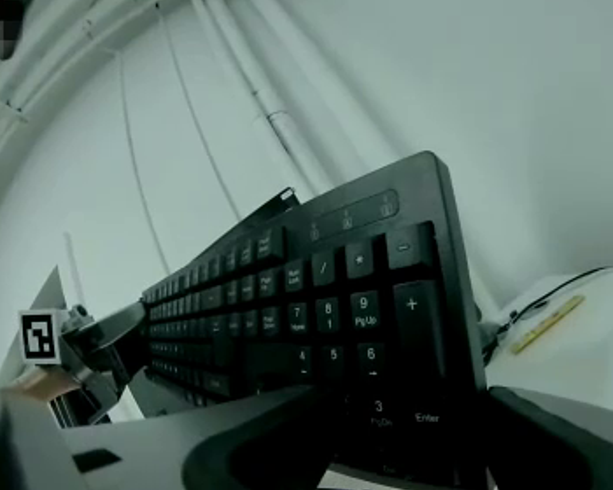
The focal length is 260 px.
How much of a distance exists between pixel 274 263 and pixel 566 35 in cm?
44.2

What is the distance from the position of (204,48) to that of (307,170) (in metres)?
0.91

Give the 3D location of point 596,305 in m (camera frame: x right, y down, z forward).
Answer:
(0.398, 0.086, 0.219)

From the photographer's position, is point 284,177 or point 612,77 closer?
point 612,77

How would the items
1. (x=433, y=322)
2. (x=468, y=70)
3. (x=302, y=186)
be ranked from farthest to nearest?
(x=302, y=186), (x=468, y=70), (x=433, y=322)

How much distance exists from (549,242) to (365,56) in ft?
2.64

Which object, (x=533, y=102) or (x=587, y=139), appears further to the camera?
(x=533, y=102)

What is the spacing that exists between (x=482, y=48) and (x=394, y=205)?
505 mm

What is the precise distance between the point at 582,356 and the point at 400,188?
1.055ft

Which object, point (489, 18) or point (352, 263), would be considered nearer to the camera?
point (352, 263)

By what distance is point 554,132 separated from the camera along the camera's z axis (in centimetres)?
28.6

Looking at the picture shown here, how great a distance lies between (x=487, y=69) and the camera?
1.184 feet

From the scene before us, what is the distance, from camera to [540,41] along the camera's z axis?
22.7cm

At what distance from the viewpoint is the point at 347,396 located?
87 millimetres

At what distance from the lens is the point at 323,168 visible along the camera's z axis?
0.77 m

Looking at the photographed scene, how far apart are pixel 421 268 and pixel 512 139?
1.709ft

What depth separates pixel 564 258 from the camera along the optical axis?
14.85 inches

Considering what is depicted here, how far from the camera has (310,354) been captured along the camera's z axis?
0.322 feet

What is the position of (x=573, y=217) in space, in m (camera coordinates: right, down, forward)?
(0.466, -0.059, 0.314)

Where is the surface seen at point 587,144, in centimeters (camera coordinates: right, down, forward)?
(39.5, -16.6, 23.3)

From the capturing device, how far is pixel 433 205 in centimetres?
7.8

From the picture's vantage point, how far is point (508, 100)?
1.155ft

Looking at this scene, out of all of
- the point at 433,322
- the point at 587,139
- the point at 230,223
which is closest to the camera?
the point at 433,322
